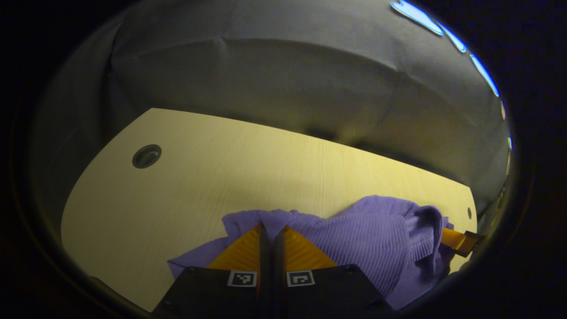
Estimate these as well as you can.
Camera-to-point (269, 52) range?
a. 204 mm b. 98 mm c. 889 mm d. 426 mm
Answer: a
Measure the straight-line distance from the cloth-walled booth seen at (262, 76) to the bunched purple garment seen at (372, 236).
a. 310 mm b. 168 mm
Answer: a
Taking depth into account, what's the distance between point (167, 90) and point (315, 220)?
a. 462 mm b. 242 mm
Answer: a
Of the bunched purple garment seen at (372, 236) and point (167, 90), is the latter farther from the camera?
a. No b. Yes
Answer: b
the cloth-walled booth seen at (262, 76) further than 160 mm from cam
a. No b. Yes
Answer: b
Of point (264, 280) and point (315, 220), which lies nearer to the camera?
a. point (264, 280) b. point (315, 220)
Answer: a
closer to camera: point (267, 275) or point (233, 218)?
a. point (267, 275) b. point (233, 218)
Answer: a
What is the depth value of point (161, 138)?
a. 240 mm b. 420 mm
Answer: a
